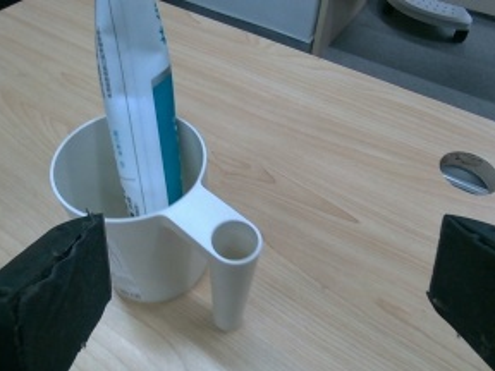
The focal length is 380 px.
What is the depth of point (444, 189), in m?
0.306
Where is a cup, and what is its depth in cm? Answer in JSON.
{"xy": [191, 236], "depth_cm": 15.4}
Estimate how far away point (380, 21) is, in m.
1.730
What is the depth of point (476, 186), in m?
0.325
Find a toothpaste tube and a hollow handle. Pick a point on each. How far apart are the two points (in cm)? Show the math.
Toothpaste tube: pixel (133, 62), depth ≈ 17.4 cm
Hollow handle: pixel (205, 218), depth ≈ 15.9 cm
Gap in the image plane ≈ 8.1 cm
Depth gap = 17.4 - 15.9 = 1.5 cm
Distance = √(gap in the image plane² + depth gap²) = √(8.1² + 1.5²) = 8.2 cm
